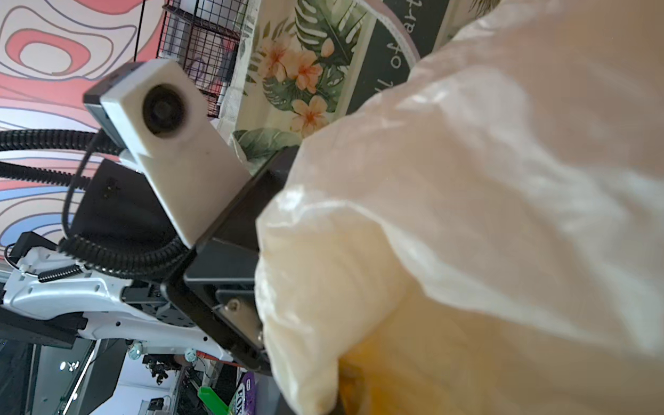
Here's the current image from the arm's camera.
Operator: Pixel x=204, y=216 — depth, in millimetres? Reply in plain English.
Robot: Pixel x=204, y=216 sits about 178mm away.
Operator: Pixel x=346, y=6 — depth, in millimetres? Reply in plain English.
Robot: Pixel x=346, y=6 sits about 304mm away.
Operator: Pixel x=145, y=98 — depth, in millimetres? Reply in plain English.
Robot: Pixel x=145, y=98 sits about 141mm away.
